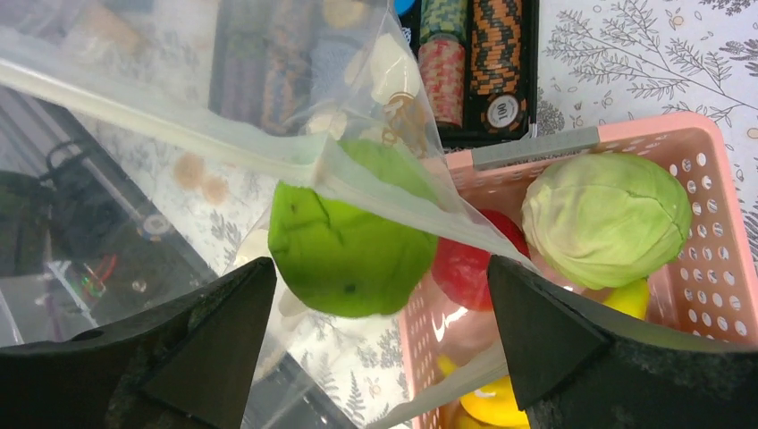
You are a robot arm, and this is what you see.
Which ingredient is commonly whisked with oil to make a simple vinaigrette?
Vinegar
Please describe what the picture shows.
Two black gripper fingers are seen near a transparent plastic bag and a bright green object, beside a pink basket of produce-like items on a table with a botanical-patterned covering.
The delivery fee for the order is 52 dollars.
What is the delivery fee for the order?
The delivery fee is 52 dollars.
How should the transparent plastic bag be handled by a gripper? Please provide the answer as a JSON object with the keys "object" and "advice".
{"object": "transparent plastic bag", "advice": "Hold it gently by the edge and move slowly so that the thin film does not tear or snag."}
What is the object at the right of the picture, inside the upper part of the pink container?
It is a pale green cabbage.
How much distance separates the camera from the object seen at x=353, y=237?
~5.0 inches.
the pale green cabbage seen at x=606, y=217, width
~3.5 inches.
